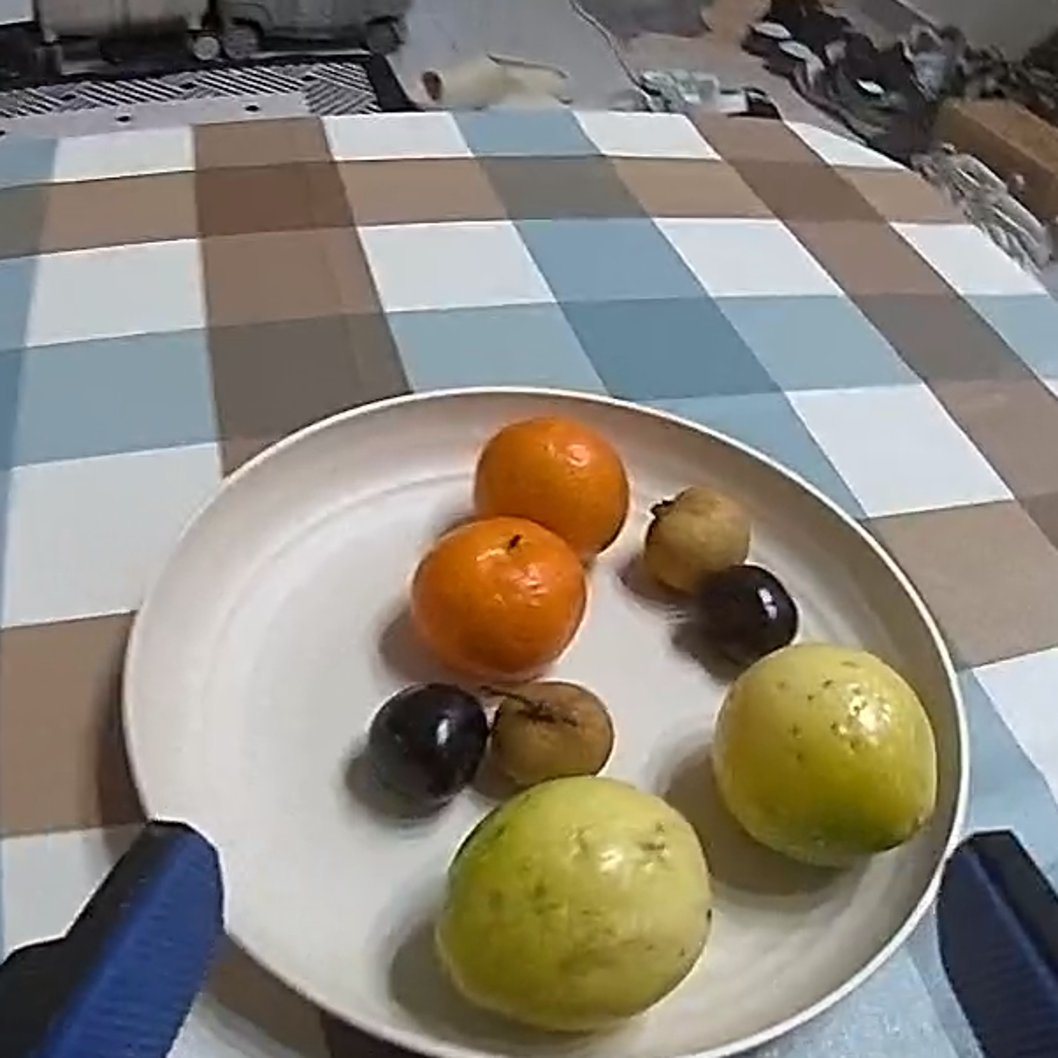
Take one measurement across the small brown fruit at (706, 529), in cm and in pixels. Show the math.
Actual size: about 3.0 cm
Endpoints: (645, 568), (740, 508)
Size in pixels = sqrt((740 - 645)^2 + (568 - 508)^2) = 112 px
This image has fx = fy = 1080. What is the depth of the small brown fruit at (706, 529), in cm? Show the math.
Distance from the camera = focal length * actual size / size in pixels = 1080 * 3.0 / 112 = 28.9 cm
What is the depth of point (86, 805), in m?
0.224
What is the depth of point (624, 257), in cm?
43.4
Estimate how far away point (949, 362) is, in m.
0.419
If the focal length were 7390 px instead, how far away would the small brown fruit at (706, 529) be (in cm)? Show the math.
Distance from the camera = focal length * actual size / size in pixels = 7390 * 3.0 / 112 = 197.9 cm
